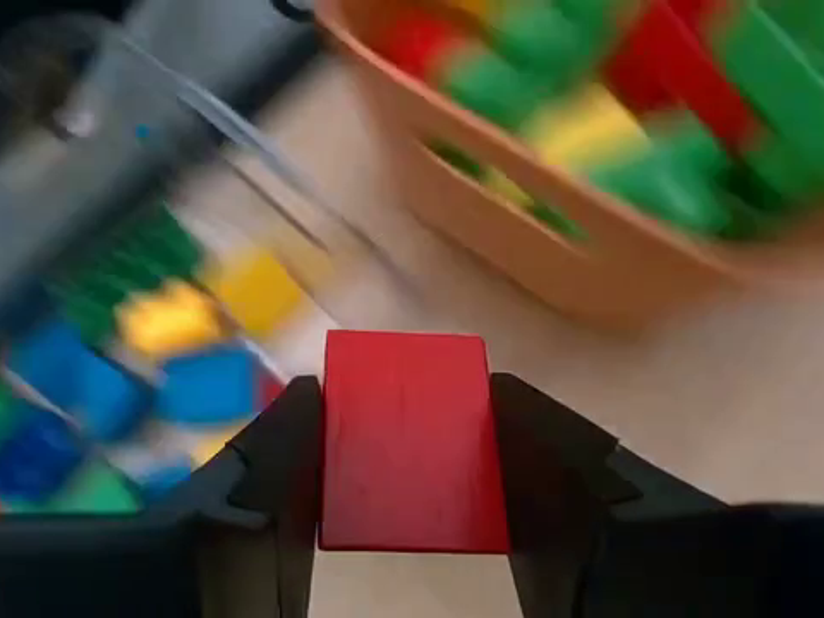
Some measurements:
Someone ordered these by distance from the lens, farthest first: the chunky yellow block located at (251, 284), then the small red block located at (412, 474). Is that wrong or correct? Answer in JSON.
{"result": "correct"}
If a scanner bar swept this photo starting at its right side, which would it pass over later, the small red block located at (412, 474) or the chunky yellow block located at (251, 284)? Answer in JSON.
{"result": "the chunky yellow block"}
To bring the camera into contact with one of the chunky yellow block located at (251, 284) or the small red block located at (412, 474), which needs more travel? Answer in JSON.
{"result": "the chunky yellow block"}
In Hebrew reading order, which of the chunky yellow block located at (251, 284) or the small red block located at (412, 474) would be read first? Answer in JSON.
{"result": "the small red block"}
